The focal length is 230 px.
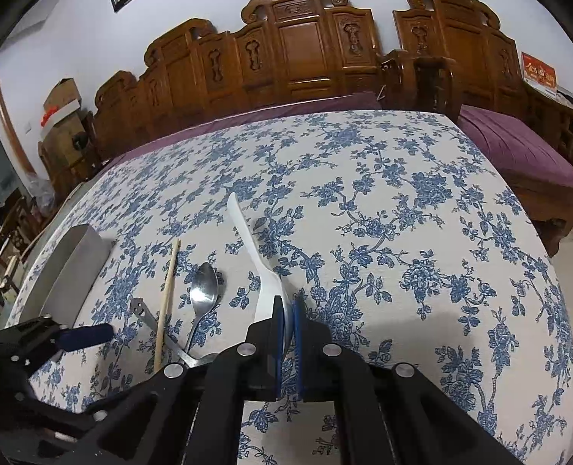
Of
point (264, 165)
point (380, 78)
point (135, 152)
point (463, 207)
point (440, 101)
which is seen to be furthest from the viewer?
point (135, 152)

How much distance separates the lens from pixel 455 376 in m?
0.10

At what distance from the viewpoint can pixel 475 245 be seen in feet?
0.52

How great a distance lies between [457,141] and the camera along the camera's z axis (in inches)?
11.40

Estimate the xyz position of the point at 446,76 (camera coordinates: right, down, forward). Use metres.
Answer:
(0.393, -0.398, 0.379)

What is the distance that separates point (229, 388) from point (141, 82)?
5.762 feet

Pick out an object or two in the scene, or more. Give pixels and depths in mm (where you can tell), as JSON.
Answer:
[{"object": "grey box", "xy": [73, 264]}, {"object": "white spoon", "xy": [252, 248], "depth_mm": 164}, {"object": "tabletop", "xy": [404, 226], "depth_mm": 194}]

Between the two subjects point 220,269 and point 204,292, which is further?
point 220,269

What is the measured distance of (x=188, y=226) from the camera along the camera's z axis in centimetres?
26.7

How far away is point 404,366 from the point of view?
63mm

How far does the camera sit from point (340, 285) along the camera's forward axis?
16.9 centimetres

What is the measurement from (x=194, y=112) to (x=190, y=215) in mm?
1163

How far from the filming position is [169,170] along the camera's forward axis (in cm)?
43.0

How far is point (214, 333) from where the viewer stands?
0.532 feet

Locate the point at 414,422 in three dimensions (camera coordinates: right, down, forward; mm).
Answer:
(34, 50, 39)

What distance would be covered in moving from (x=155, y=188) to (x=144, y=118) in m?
1.31

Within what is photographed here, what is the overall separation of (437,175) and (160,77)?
154.9cm

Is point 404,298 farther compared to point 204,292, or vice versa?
point 204,292
